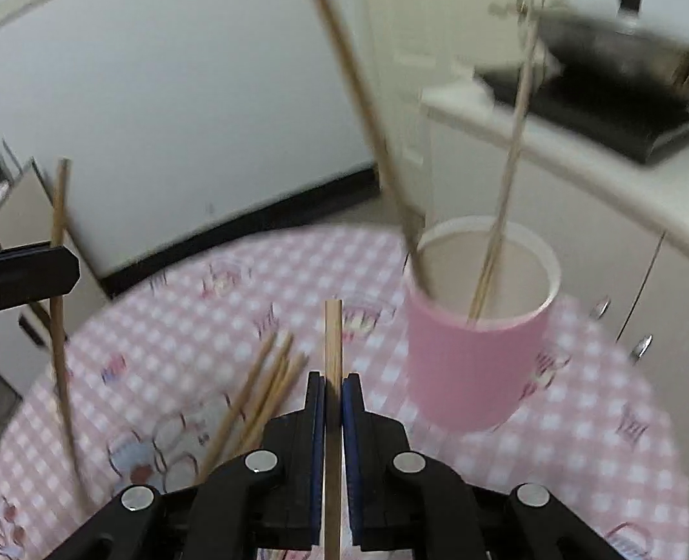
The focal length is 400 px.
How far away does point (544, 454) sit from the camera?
0.21 m

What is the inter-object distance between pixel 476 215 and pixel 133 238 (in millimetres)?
1429

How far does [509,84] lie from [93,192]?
1.47 metres

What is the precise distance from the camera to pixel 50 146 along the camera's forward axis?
1.12 metres

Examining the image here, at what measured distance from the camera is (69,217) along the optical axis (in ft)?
4.29

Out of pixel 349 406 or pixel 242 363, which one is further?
pixel 242 363

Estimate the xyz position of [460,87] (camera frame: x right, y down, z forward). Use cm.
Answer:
(18.7, -30.6, 56.6)

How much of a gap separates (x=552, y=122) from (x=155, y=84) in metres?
1.33

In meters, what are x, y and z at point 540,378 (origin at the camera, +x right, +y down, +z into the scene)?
(0.139, 0.069, 0.253)

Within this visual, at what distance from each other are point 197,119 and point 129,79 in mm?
315

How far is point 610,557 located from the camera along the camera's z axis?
4.4 centimetres

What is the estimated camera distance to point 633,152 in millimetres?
322

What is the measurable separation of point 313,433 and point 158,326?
0.31 metres

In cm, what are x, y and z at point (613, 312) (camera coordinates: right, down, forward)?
(29.9, 3.4, 36.9)

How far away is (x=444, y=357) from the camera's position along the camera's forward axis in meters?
0.19

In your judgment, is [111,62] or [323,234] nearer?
[323,234]

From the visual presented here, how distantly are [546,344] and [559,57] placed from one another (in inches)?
15.89

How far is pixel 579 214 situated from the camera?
0.37m

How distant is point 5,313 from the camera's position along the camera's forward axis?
2.590ft

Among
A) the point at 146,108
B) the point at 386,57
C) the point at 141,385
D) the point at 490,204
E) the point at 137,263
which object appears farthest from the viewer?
the point at 137,263

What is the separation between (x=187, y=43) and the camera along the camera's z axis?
1172 mm

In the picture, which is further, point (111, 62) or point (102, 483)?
point (111, 62)

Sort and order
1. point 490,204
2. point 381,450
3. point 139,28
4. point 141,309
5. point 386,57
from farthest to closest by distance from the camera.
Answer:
1. point 386,57
2. point 139,28
3. point 490,204
4. point 141,309
5. point 381,450
